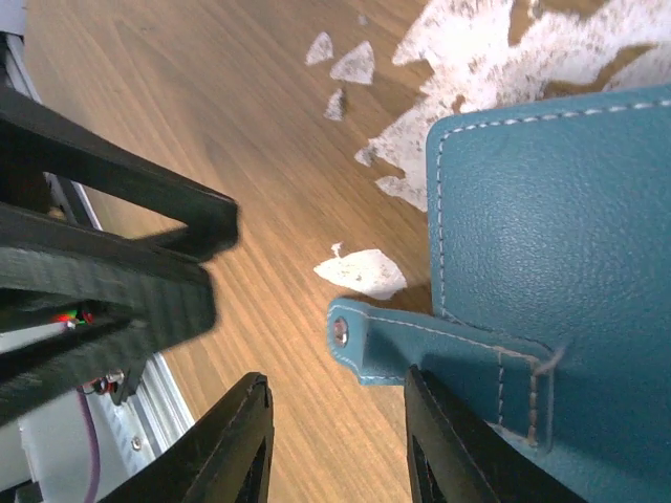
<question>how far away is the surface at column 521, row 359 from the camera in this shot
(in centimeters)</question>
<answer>Close to 7.6 cm.</answer>
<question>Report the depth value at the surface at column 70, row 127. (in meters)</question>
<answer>The depth is 0.105 m.</answer>
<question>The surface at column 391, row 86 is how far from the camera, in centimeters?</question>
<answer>11.6 cm, roughly.</answer>
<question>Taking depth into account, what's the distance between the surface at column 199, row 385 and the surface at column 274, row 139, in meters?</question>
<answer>Somewhere around 0.138 m.</answer>
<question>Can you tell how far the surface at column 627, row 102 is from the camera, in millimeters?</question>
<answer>Roughly 61 mm.</answer>
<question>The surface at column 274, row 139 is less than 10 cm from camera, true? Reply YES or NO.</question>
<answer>NO</answer>
